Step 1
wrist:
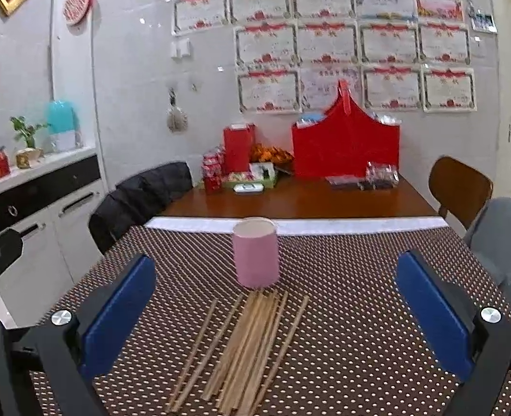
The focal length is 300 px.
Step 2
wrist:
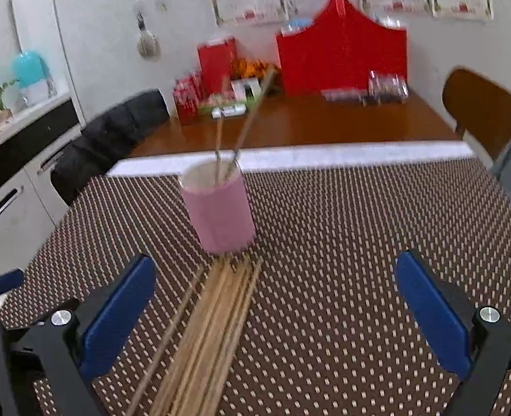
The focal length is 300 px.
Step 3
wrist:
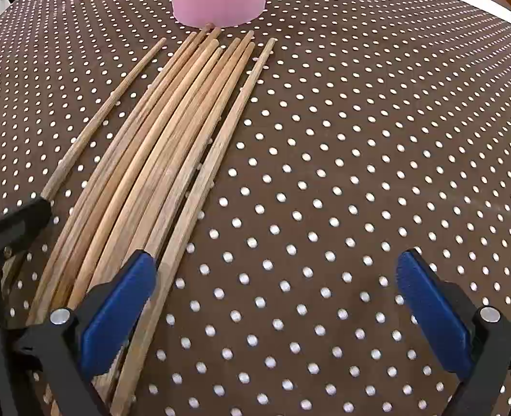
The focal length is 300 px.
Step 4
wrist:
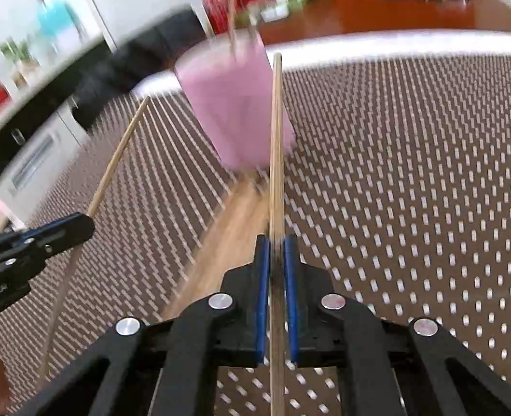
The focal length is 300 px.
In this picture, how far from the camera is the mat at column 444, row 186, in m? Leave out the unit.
0.196
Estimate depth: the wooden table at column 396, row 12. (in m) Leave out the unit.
0.442
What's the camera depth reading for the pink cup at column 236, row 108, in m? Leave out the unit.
0.236
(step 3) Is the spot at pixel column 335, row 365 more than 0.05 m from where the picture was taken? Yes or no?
Yes.
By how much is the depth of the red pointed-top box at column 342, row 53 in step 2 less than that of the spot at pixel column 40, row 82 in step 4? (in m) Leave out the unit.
0.126
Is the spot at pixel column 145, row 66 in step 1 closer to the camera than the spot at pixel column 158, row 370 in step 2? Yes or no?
No.
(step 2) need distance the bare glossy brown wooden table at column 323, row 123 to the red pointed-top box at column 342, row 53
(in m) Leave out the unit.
0.281
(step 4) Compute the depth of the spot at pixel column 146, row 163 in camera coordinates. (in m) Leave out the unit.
0.364
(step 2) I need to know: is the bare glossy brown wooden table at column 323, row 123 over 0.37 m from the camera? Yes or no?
Yes.
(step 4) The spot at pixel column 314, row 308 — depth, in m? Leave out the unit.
0.078
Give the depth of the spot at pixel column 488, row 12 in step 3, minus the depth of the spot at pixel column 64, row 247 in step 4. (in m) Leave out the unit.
0.091
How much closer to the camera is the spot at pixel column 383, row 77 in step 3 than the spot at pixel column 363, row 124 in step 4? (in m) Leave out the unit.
0.093
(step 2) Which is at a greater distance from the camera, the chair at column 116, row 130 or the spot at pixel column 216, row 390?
chair at column 116, row 130
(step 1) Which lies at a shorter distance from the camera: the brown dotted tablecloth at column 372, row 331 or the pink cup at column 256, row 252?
brown dotted tablecloth
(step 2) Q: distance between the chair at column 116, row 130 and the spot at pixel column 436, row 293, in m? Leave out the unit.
0.904
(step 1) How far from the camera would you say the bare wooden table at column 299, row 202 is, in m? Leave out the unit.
0.916
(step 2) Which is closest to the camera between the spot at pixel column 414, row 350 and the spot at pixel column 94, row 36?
spot at pixel column 414, row 350
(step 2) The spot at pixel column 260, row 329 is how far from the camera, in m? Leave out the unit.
0.309
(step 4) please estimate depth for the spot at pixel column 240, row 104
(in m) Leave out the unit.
0.234
